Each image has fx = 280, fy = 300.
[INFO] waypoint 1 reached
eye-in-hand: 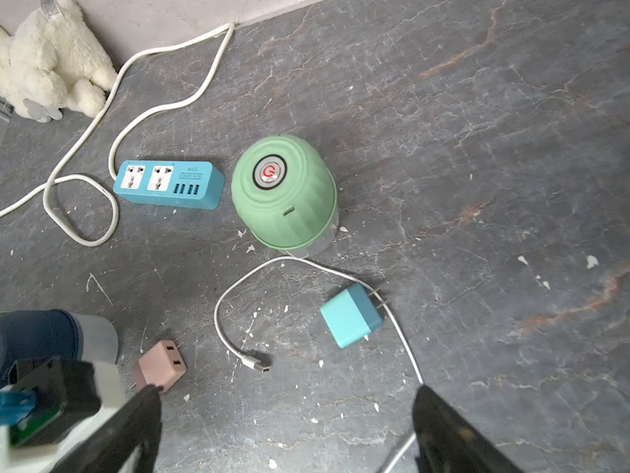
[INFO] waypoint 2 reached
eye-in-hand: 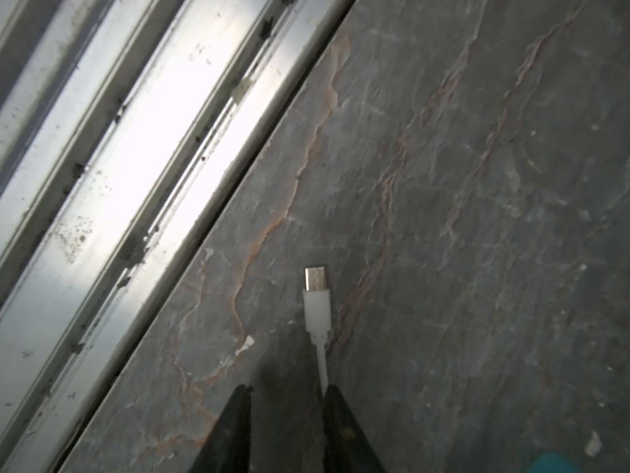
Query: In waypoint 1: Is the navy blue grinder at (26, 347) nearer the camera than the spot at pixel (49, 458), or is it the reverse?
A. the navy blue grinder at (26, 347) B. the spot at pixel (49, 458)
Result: B
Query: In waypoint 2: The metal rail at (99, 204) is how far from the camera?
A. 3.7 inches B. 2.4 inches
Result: A
